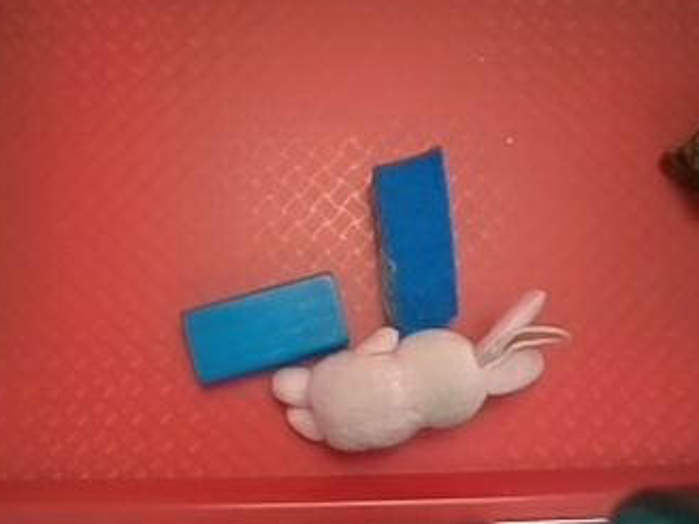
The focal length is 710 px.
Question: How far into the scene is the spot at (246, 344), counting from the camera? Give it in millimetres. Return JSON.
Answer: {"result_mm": 270}

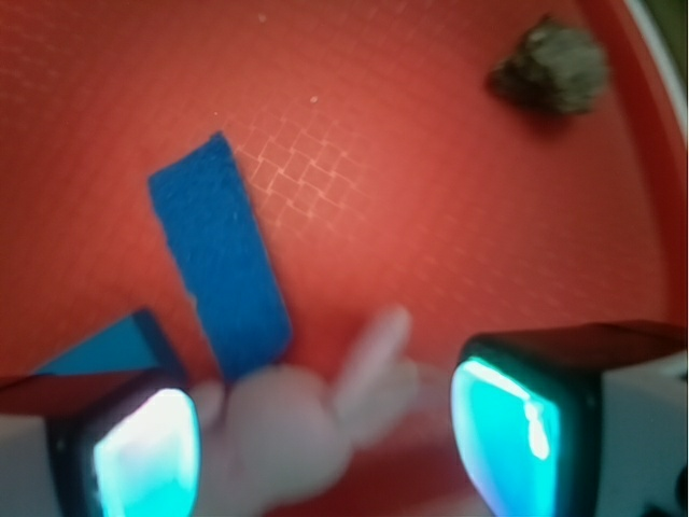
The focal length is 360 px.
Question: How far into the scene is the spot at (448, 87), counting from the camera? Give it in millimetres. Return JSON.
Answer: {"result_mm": 130}

